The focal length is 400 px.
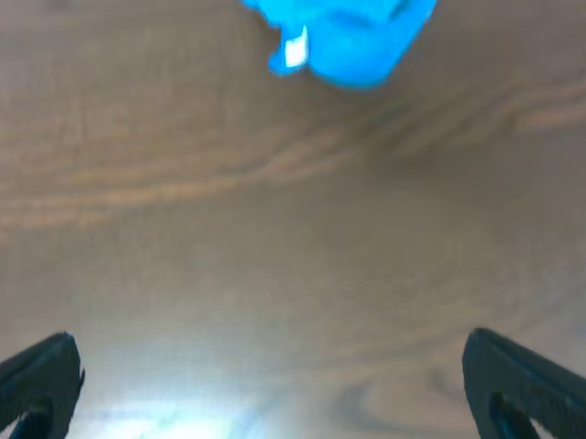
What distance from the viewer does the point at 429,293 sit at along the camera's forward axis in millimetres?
341

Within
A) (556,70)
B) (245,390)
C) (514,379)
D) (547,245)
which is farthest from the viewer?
(556,70)

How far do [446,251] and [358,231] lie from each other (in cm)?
7.6

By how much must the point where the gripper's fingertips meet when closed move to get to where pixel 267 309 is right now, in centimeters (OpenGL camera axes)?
(-1.5, -4.2, -24.4)

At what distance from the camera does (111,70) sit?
1.259ft

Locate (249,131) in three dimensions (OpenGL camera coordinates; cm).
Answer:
(-4.1, 8.3, -37.1)

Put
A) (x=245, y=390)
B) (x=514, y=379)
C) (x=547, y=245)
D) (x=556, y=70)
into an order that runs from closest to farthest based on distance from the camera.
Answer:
(x=514, y=379), (x=245, y=390), (x=547, y=245), (x=556, y=70)

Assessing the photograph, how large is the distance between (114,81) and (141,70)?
0.03 meters

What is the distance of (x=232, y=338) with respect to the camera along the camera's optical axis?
0.33 meters

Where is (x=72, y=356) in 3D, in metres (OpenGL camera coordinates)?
(-0.053, -0.033, -0.091)

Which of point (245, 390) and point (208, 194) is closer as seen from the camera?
point (245, 390)

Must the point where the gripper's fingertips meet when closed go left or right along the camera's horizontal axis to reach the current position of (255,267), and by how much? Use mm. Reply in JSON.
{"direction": "left", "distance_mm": 26}

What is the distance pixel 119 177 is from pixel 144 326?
14.0cm

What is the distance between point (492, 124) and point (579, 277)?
0.15 metres

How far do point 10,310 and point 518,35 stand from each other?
53.6cm

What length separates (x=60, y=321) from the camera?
1.104 ft

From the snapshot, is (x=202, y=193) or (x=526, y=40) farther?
(x=526, y=40)

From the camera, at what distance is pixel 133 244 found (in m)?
0.35

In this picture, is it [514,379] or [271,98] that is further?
[271,98]

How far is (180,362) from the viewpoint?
0.33 m

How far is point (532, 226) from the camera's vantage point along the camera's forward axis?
0.35m

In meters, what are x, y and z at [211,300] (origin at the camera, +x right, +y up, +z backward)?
(-0.071, -0.070, -0.340)

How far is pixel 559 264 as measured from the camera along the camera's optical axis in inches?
13.57

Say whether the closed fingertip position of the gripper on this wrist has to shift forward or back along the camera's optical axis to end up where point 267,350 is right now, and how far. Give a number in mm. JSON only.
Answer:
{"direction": "forward", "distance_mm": 238}

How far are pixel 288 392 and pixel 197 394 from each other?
0.08m

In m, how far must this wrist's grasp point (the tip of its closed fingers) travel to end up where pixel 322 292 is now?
0.25

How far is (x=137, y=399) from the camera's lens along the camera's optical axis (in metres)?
0.32
